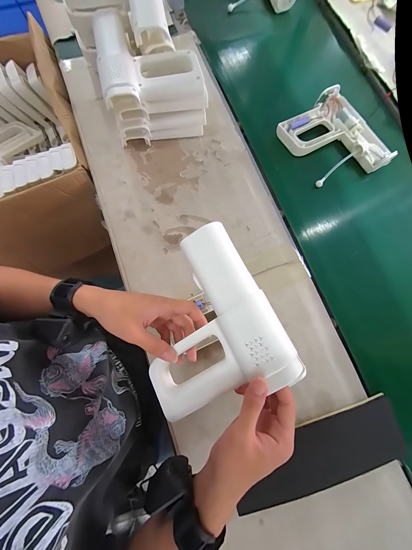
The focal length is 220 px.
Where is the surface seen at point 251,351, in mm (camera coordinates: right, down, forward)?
(51, 86, 246)

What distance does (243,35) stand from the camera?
0.686 m

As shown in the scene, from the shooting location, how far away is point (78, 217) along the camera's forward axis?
0.524m

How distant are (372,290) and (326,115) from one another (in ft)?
2.681

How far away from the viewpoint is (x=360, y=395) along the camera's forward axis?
1.257ft

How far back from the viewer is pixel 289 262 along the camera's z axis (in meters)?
0.435

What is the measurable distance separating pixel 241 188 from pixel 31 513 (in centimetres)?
52.0

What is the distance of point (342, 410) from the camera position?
14.73 inches

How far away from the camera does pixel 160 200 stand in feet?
1.510

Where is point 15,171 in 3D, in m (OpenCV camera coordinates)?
(-0.412, -0.224, 0.474)

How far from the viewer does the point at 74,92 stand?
1.643 feet

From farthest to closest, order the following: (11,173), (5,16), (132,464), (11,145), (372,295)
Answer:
1. (372,295)
2. (5,16)
3. (11,145)
4. (11,173)
5. (132,464)

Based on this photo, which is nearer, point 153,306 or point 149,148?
point 153,306

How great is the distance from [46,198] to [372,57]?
87.5 cm

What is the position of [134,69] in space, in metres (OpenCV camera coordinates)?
(-0.134, -0.384, 0.411)

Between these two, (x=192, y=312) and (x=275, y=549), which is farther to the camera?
(x=275, y=549)

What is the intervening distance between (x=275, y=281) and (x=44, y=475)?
40.0 centimetres

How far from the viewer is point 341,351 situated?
1.302 feet

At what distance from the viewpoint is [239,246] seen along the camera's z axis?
0.446 meters

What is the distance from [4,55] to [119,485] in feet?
3.264

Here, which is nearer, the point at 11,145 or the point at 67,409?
the point at 67,409

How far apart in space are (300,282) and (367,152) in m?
0.337

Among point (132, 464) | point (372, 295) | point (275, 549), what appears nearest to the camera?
point (275, 549)
